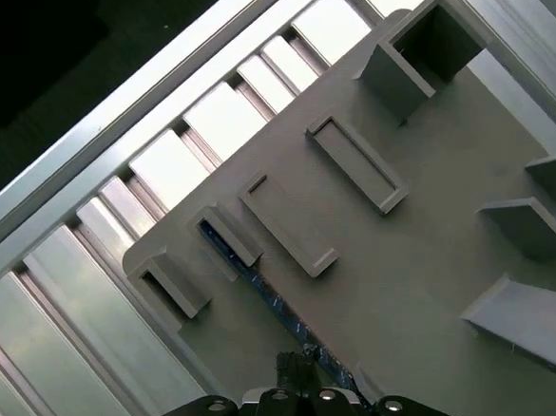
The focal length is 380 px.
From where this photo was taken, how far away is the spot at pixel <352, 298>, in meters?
Its depth is about 0.195 meters.

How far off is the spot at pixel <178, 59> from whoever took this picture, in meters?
I'd say 0.208 meters.

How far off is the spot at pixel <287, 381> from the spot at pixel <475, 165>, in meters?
Approximately 0.145 meters.

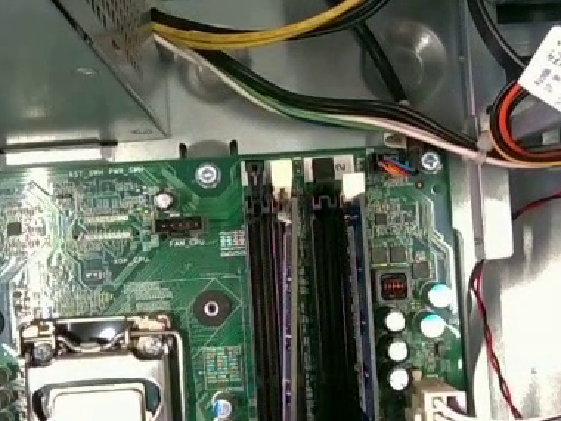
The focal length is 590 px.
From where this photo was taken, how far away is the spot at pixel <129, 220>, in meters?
Its depth is about 0.192 meters.

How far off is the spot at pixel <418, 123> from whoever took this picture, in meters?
I'd say 0.190 meters.

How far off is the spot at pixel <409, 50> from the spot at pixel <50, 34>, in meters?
Approximately 0.138 meters.

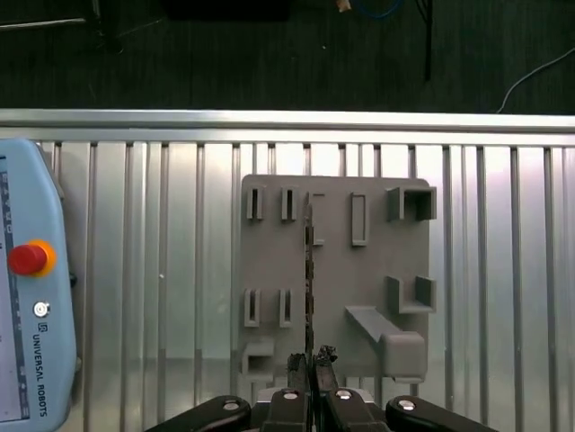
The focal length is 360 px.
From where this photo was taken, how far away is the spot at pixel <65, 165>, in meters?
Its depth is about 0.390 meters.

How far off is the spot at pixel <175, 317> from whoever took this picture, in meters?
I'd say 0.388 meters.

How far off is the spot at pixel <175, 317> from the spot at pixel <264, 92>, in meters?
Approximately 1.004 meters.

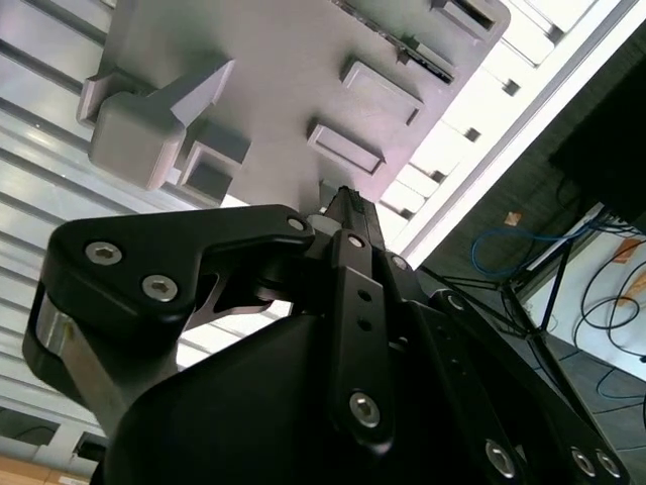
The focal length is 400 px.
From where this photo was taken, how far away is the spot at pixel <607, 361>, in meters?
Its depth is about 1.483 meters.

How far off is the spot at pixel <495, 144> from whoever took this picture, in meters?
I'd say 0.301 meters.

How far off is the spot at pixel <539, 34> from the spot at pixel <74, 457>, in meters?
Approximately 1.071 meters.

